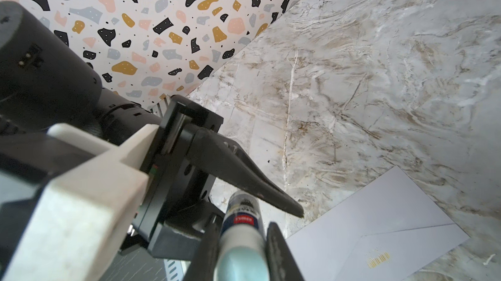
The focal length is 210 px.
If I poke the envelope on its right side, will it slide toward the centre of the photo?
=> yes
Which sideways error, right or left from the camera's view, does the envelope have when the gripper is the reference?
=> right
